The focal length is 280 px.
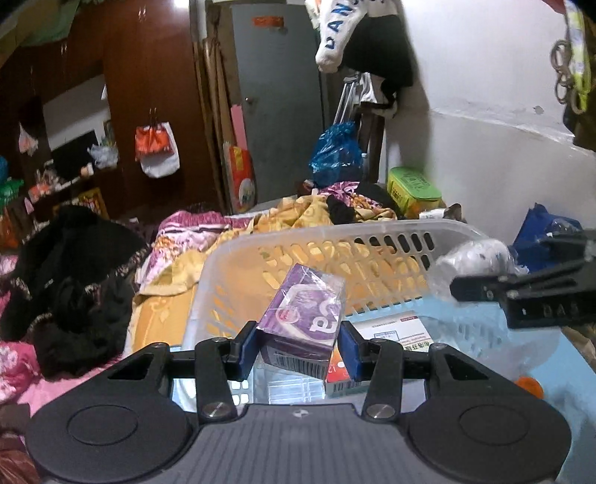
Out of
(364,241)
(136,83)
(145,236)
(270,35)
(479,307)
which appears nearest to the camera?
(364,241)

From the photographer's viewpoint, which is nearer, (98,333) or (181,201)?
(98,333)

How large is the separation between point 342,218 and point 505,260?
0.927 metres

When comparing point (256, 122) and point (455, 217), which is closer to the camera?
point (455, 217)

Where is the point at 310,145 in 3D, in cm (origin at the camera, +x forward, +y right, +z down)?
(246.5, 11.3, -114.7)

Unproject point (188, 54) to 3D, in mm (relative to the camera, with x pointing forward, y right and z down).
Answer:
(1534, -833, -1613)

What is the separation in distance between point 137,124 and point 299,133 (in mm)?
1453

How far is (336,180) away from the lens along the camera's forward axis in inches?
56.06

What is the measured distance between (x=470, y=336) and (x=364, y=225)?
0.202 metres

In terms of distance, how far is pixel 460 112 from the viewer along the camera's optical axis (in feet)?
2.652

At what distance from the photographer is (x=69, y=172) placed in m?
1.869

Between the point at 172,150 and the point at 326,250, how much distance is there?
2.098 meters

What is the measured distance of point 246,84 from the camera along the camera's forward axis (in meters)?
2.022

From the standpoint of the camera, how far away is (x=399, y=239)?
0.946ft

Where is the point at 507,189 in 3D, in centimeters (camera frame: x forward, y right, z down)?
(70.5, 69.8, -25.4)

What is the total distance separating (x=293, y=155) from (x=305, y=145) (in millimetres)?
147

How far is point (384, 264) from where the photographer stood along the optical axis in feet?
0.986

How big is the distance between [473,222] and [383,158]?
774mm

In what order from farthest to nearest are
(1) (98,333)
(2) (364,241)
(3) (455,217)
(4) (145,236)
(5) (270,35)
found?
1. (5) (270,35)
2. (4) (145,236)
3. (3) (455,217)
4. (1) (98,333)
5. (2) (364,241)

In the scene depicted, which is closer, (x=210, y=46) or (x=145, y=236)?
(x=145, y=236)

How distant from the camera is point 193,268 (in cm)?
86.6

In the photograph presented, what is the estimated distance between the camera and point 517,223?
69.3cm

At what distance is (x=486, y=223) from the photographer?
85.0 cm
